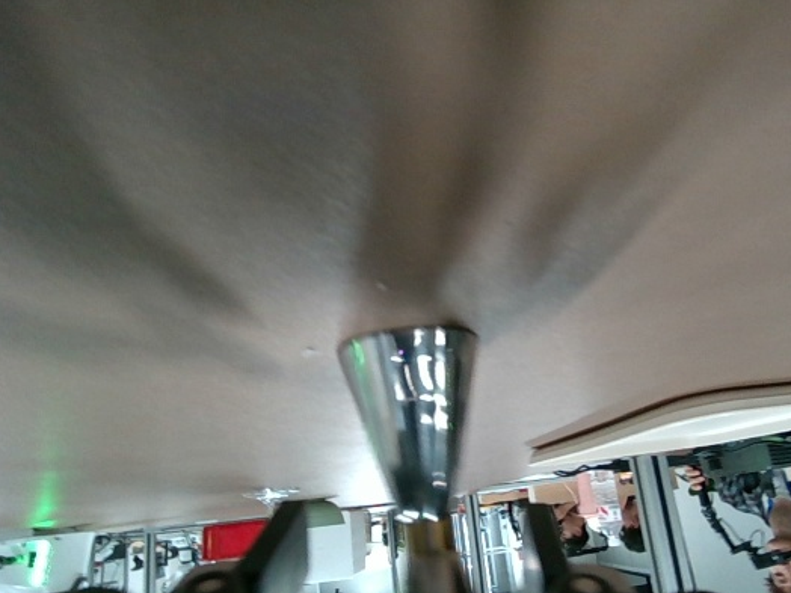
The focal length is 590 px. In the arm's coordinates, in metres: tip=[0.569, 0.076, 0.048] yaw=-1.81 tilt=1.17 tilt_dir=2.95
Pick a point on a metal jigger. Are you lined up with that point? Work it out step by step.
Metal jigger: pixel (411, 417)
Where the gripper would land, going straight down: (391, 357)
Offset right in the picture ≈ 0.005 m
Offset up in the picture ≈ 0.026 m, ignoring height (the point only appears below the landing spot because of the viewpoint)
Picture right, in the arm's axes = (cos(yaw), sin(yaw)) = (cos(-1.81), sin(-1.81)) = (-0.237, -0.972)
Picture up, in the arm's axes = (-sin(yaw), cos(yaw)) = (0.972, -0.237)
Move = offset right × picture right + offset up × picture up = 0.005 × (-0.237, -0.972) + 0.026 × (0.972, -0.237) = (0.024, -0.011) m
Target = tip + move = (0.569, 0.076) + (0.024, -0.011) = (0.593, 0.065) m
Distance to move = √(0.024² + (-0.011)²) = 0.026 m
Lined up (within 0.02 m)? 0.026 ≥ 0.02, so no
